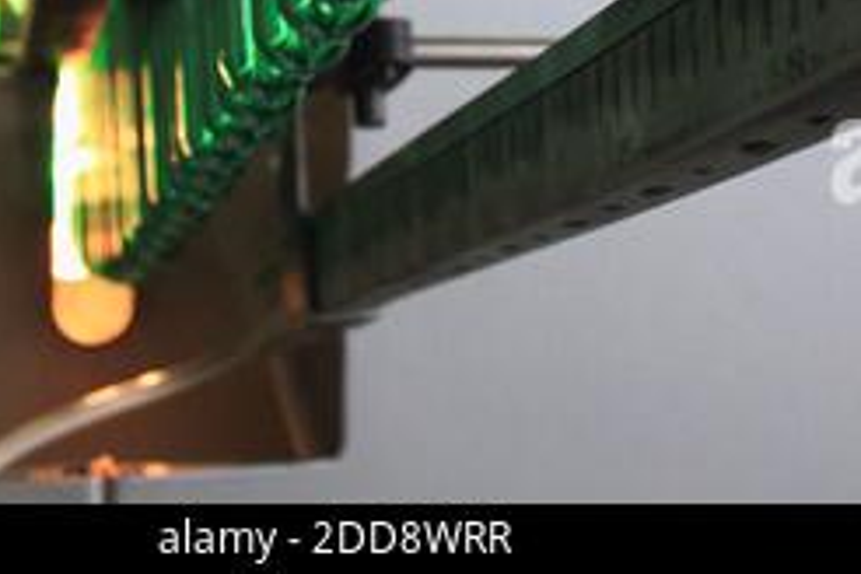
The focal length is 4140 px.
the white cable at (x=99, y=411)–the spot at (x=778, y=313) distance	0.3 m
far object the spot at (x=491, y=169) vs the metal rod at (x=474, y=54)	the metal rod at (x=474, y=54)
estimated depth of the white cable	1.4 m
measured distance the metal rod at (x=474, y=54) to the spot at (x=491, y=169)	0.4 m
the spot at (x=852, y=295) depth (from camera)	1.5 m
